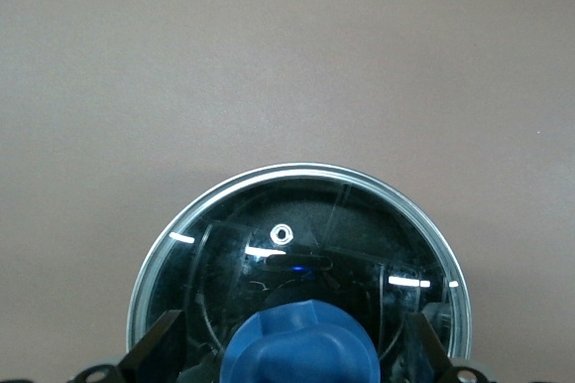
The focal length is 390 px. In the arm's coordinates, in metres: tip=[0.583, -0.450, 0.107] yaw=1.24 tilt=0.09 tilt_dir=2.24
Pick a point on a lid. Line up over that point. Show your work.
Lid: at (281, 235)
Where the gripper would land: (296, 321)
Error right in the image ≈ -0.008 m
Error up in the image ≈ 0.032 m
Image right, in the arm's axes = (cos(yaw), sin(yaw)) = (cos(1.24), sin(1.24)) = (0.325, 0.946)
Image up, in the arm's axes = (-sin(yaw), cos(yaw)) = (-0.946, 0.325)
Move = error right × image right + error up × image up = -0.008 × (0.325, 0.946) + 0.032 × (-0.946, 0.325) = (-0.033, 0.003) m
Target = tip + move = (0.583, -0.450) + (-0.033, 0.003) = (0.550, -0.447) m
Distance to move = √((-0.033)² + 0.003²) = 0.033 m
Lined up to begin with (within 0.02 m)? 0.033 ≥ 0.02, so no
